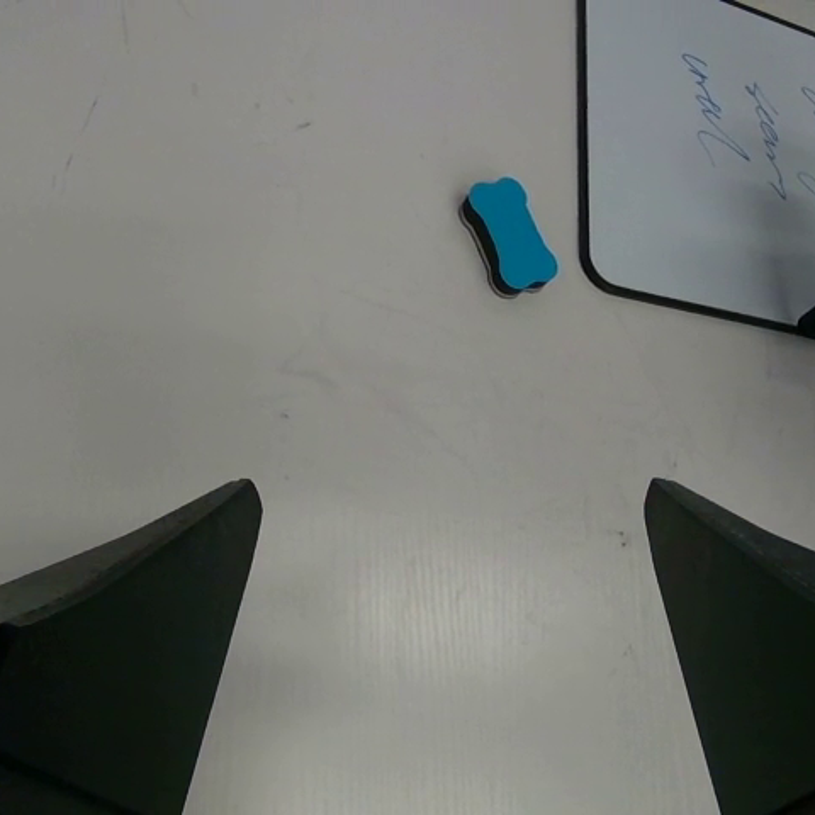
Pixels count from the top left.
- what's the side-to-side gap from the fingers to the blue eraser @ (518, 262)
(Unit: inches)
- Right 1.5 inches
- Estimate the camera's range to the blue eraser @ (518, 262). (Unit: inches)
- 16.1 inches
